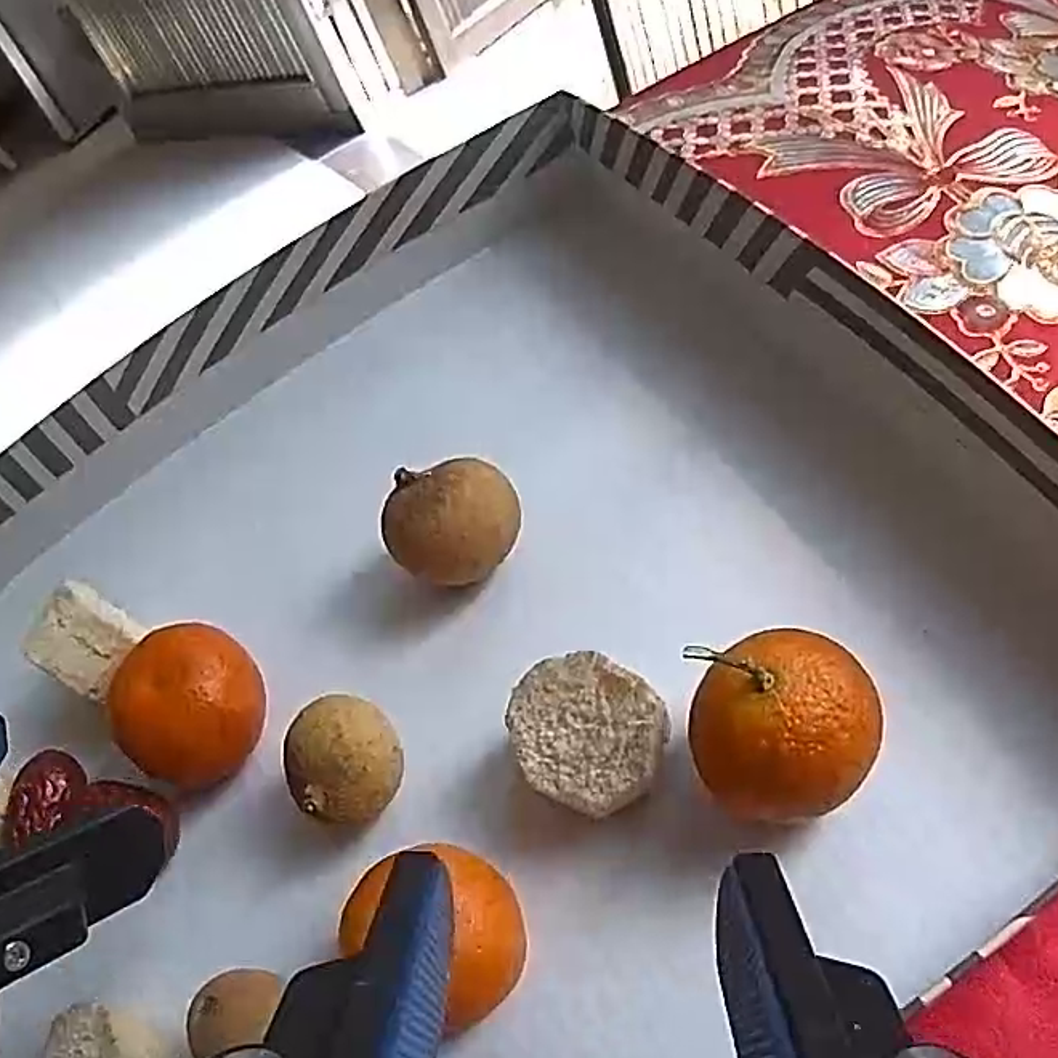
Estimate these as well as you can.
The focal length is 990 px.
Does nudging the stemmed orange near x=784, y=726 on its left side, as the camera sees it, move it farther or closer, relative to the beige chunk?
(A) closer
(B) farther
B
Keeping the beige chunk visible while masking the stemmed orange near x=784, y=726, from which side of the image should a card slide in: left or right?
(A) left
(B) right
B
